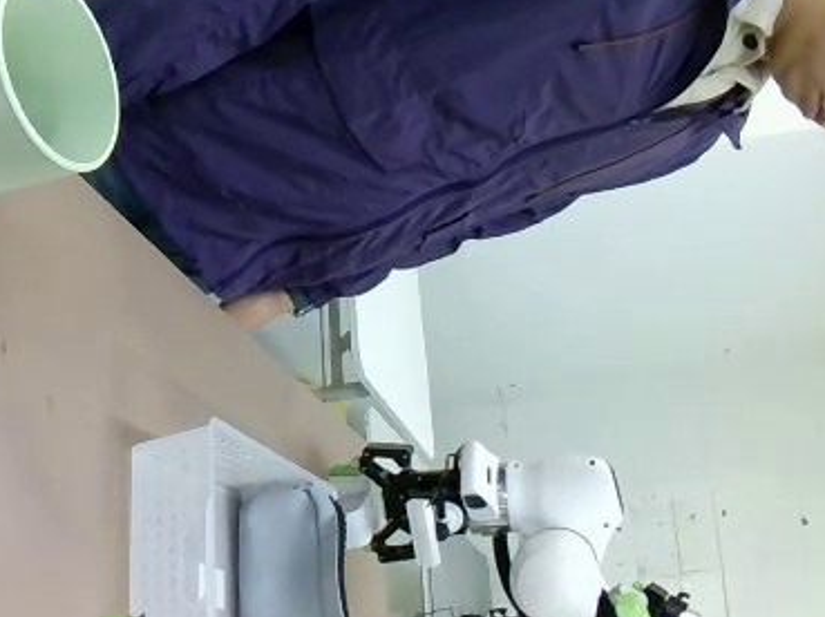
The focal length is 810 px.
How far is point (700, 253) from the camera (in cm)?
281.8
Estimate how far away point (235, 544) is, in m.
0.745
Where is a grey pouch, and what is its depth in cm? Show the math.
Location: (294, 613)
Edges: (237, 610), (348, 605)
Size in pixels = sqrt((348 - 237)^2 + (610 - 605)^2) = 111 px
True size ≈ 10.1 cm
Depth = focal length * true size / size in pixels = 810 * 10.1 / 111 = 73.7 cm
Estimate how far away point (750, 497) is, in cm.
317.4
